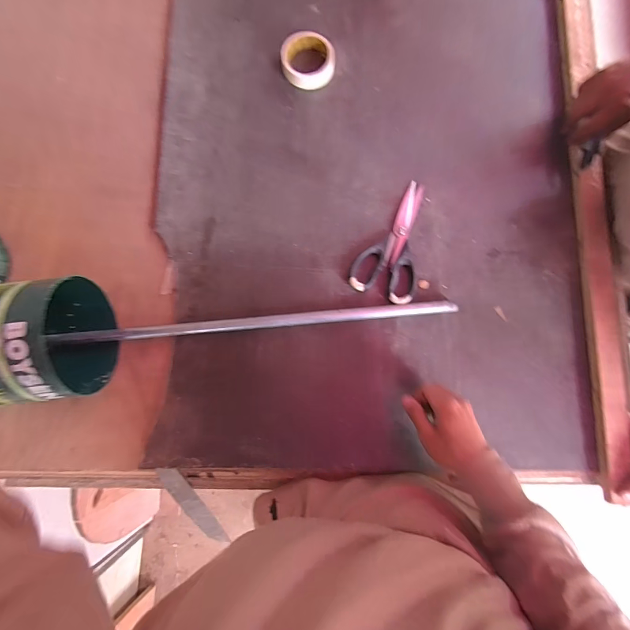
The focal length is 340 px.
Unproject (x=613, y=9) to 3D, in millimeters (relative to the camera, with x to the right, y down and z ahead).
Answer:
(1602, -1640, 1809)

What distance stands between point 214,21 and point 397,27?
1.127ft

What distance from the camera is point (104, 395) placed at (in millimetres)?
538

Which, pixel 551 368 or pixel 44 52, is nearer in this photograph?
pixel 551 368

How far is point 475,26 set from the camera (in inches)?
25.11

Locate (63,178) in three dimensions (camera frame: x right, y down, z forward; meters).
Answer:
(-0.429, -0.232, 0.573)

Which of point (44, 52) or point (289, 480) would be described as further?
point (44, 52)

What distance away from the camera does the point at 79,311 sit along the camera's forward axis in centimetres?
53.5

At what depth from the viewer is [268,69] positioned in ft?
2.035

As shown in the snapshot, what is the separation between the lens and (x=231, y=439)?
0.517 m

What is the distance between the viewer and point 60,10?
62.6 centimetres

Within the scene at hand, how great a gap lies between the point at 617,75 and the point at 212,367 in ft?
2.567

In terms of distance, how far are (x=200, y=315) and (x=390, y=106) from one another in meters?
0.501

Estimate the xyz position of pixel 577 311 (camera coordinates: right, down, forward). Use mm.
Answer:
(426, -5, 547)

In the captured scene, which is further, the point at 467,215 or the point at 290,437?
the point at 467,215

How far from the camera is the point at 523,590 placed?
34.0cm

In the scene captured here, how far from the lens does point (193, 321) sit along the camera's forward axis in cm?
55.0

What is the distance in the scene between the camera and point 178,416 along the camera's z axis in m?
0.515

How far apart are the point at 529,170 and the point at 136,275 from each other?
2.313 ft

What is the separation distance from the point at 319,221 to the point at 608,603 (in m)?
0.580

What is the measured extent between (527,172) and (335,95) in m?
0.370
